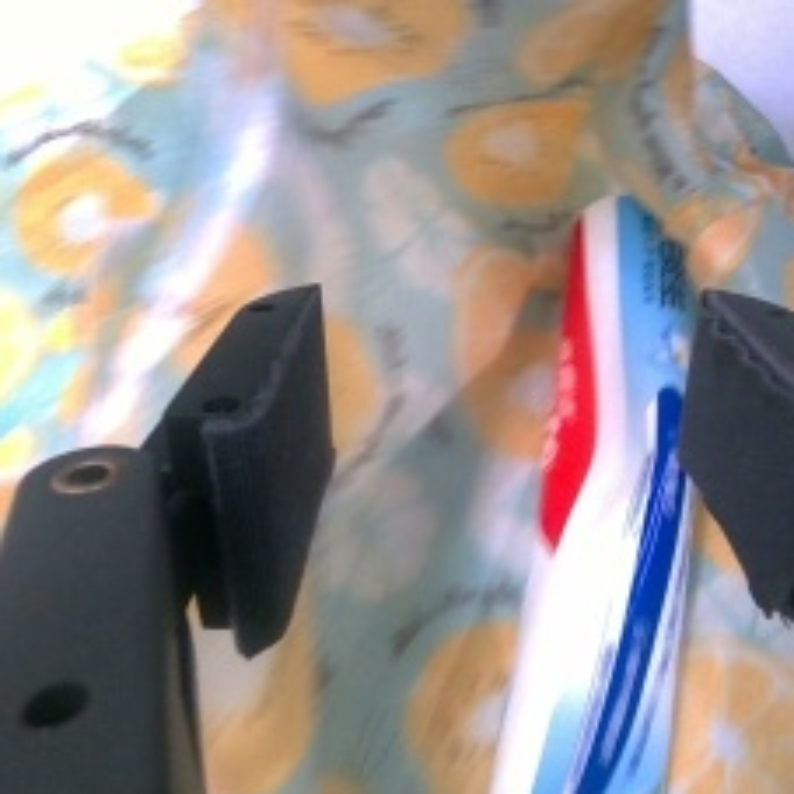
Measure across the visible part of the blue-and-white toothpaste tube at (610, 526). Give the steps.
True size ≈ 3.7 cm
Edges: (541, 516), (686, 538)
Apparent size = √((686 − 541)² + (538 − 516)²) = 147 px
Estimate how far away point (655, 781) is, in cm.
17.2
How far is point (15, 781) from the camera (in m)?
0.05
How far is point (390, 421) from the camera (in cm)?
22.9
